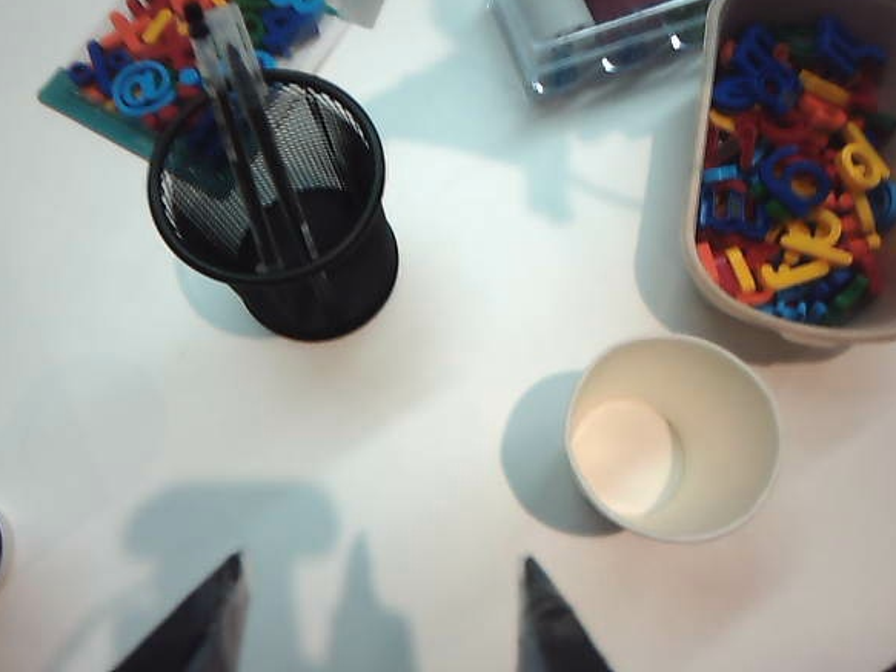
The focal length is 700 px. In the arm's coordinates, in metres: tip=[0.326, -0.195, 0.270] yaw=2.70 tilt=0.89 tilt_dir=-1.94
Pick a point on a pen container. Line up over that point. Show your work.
Pen container: pixel (306, 299)
Spot straight below the gripper: (468, 586)
Error right in the image ≈ -0.076 m
Error up in the image ≈ 0.124 m
Image right, in the arm's axes = (cos(yaw), sin(yaw)) = (cos(2.70), sin(2.70)) = (-0.904, 0.427)
Image up, in the arm's axes = (-sin(yaw), cos(yaw)) = (-0.427, -0.904)
Move = error right × image right + error up × image up = -0.076 × (-0.904, 0.427) + 0.124 × (-0.427, -0.904) = (0.016, -0.145) m
Goal = tip + move = (0.326, -0.195) + (0.016, -0.145) = (0.342, -0.340) m
Distance to move = √(0.016² + (-0.145)²) = 0.146 m
Lined up before the move (within 0.02 m)? 0.146 ≥ 0.02, so no
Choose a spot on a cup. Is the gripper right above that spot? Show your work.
Cup: pixel (672, 425)
Spot straight below the gripper: (468, 586)
Error right in the image ≈ 0.093 m
Error up in the image ≈ 0.072 m
Image right, in the arm's axes = (cos(yaw), sin(yaw)) = (cos(2.70), sin(2.70)) = (-0.904, 0.427)
Image up, in the arm's axes = (-sin(yaw), cos(yaw)) = (-0.427, -0.904)
Move = error right × image right + error up × image up = 0.093 × (-0.904, 0.427) + 0.072 × (-0.427, -0.904) = (-0.115, -0.025) m
Goal = tip + move = (0.326, -0.195) + (-0.115, -0.025) = (0.211, -0.220) m
Distance to move = √((-0.115)² + (-0.025)²) = 0.118 m
Lined up (within 0.02 m)? 0.118 ≥ 0.02, so no
